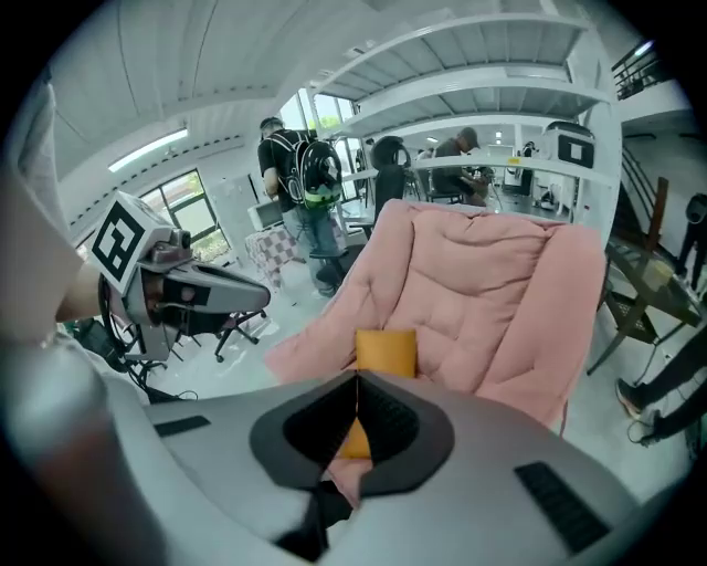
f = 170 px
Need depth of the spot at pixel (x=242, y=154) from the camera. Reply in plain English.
Somewhere near 2.75 m.

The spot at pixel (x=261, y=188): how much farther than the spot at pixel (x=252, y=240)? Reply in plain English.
Around 1.79 m deeper.

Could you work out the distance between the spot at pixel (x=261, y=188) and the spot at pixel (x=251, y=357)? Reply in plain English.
I'd say 3.61 m.

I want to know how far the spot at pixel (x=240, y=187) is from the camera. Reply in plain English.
I'd estimate 2.90 m.

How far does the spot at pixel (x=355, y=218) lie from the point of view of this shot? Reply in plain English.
That's 1.42 m.

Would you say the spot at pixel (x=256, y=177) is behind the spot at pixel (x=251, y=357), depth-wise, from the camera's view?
yes

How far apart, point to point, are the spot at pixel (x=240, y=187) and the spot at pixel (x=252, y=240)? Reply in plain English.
Around 2.75 m, point to point.

